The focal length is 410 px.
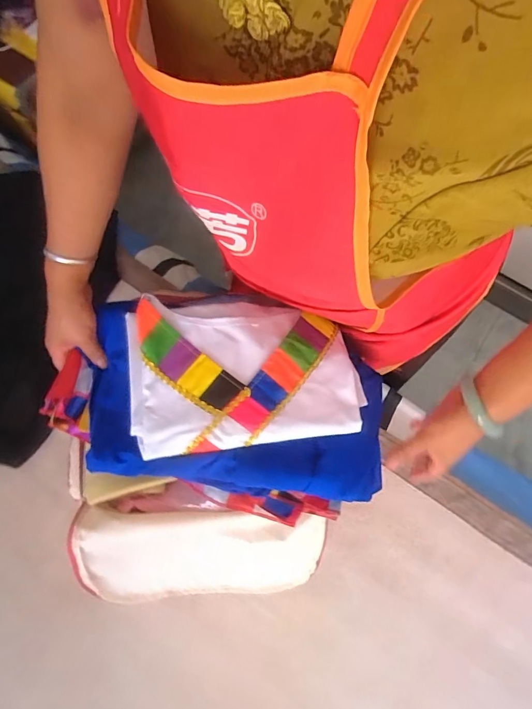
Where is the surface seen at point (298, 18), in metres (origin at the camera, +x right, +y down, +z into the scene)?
(0.013, -0.138, 0.170)

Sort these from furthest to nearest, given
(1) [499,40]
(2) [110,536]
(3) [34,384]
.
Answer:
(3) [34,384]
(2) [110,536]
(1) [499,40]

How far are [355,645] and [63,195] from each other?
0.73 metres

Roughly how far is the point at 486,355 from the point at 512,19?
1.34 metres

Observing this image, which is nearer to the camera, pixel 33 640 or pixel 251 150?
pixel 251 150

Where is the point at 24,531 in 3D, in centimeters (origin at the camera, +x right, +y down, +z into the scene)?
(-39.1, 28.6, 67.0)

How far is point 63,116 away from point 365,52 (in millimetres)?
303

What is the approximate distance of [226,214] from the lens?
268 mm

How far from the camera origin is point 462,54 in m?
0.14

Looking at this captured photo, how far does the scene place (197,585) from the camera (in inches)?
25.93

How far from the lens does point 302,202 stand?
23.1 centimetres

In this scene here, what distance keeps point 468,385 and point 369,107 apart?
0.32 m

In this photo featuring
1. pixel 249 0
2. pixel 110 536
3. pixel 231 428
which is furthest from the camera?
pixel 110 536

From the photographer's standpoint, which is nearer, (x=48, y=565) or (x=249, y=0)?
(x=249, y=0)

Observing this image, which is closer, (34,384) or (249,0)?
(249,0)

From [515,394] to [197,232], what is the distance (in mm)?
1171

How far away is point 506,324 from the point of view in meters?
1.30

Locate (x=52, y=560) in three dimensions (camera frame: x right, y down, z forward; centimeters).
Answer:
(-34.2, 33.0, 66.3)

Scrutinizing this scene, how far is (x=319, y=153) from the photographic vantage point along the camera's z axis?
195 millimetres

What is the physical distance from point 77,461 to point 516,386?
531 mm

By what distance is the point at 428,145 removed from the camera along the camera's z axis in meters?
0.17

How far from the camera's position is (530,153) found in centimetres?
15.0

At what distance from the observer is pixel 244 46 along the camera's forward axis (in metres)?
0.20
